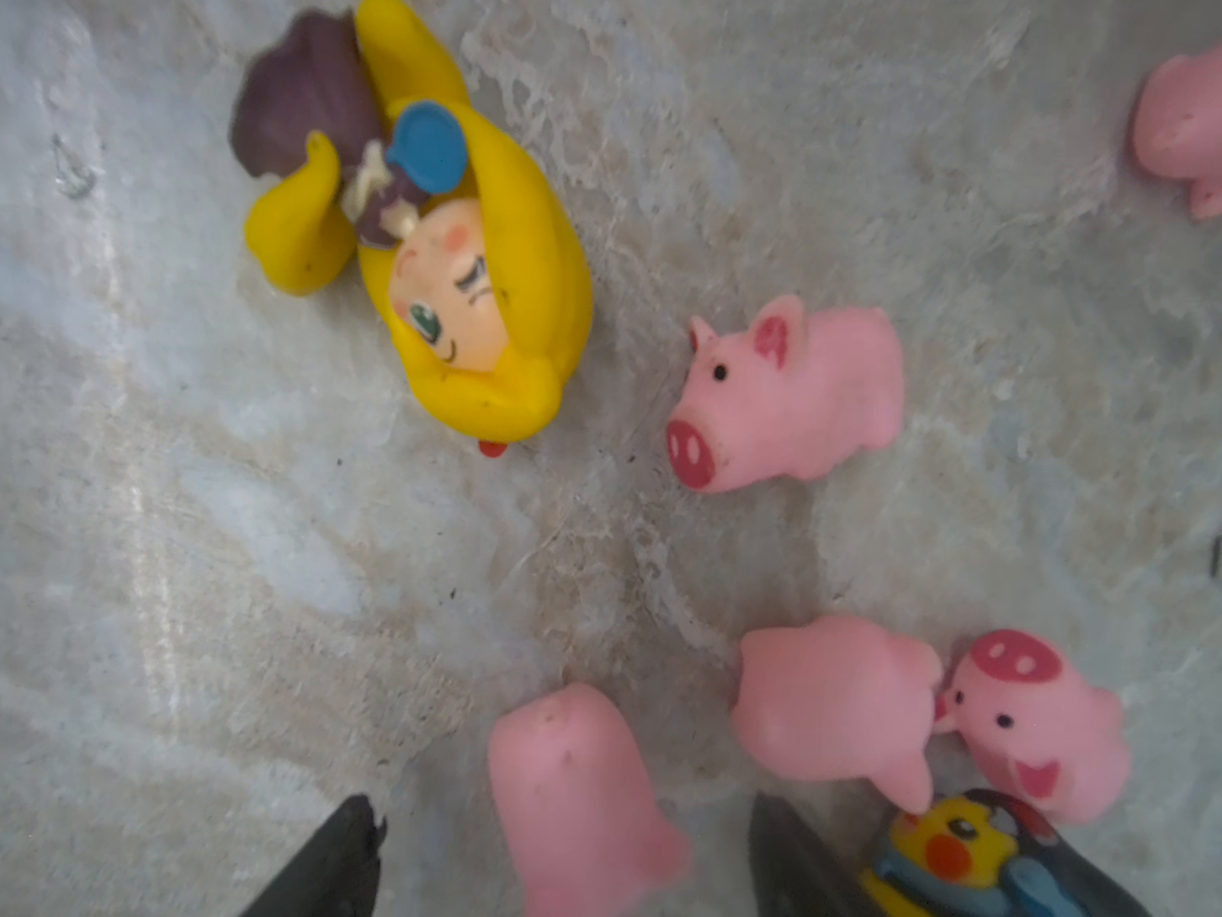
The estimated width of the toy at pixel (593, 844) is 0.028 m.
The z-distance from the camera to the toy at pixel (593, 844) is 0.102 m.
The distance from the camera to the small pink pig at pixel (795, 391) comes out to 0.096 m.
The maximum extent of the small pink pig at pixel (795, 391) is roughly 0.043 m.
